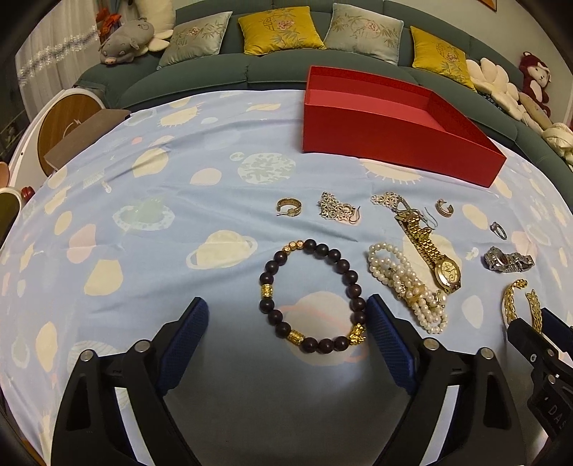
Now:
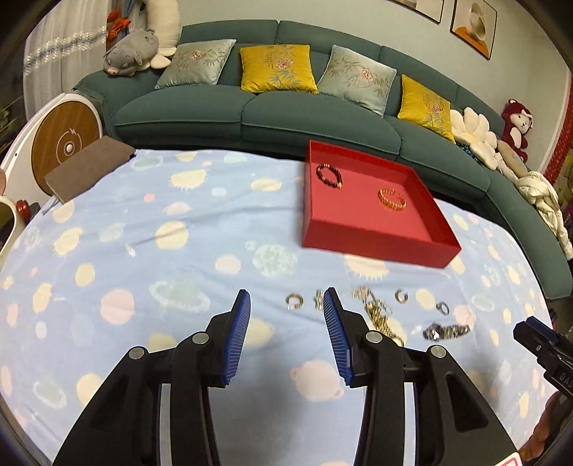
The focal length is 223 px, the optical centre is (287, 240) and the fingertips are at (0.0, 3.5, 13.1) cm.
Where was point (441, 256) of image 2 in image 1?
[484, 167]
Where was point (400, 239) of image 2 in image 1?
[431, 134]
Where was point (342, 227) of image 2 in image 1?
[346, 111]
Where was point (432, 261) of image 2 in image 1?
[473, 173]
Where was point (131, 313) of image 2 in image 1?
[91, 248]
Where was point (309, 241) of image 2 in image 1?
[311, 143]
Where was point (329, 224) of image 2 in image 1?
[330, 108]
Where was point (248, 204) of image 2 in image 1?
[239, 120]
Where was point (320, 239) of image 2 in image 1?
[325, 139]
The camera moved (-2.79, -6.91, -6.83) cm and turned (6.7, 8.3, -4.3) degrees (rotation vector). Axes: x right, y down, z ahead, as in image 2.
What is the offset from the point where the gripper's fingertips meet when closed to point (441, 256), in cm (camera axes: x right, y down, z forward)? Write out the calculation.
Same point in image 1: (484, 167)
Lens distortion: too large to triangulate
Estimated depth ~ 26.7 cm
Right of the camera ~ 22.4 cm
Down from the camera ~ 2.3 cm
From the fingertips = (right, down, depth) - fingertips = (22.4, 2.3, 26.7) - (0.0, 3.5, 13.1) = (22.4, -1.2, 13.6) cm
Between the fingers? no
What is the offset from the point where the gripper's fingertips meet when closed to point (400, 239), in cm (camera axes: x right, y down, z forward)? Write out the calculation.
Same point in image 1: (431, 134)
Lens distortion: too large to triangulate
Estimated depth ~ 25.1 cm
Right of the camera ~ 14.0 cm
Down from the camera ~ -0.1 cm
From the fingertips = (right, down, depth) - fingertips = (14.0, -0.1, 25.1) - (0.0, 3.5, 13.1) = (14.0, -3.6, 12.0) cm
Between the fingers? no
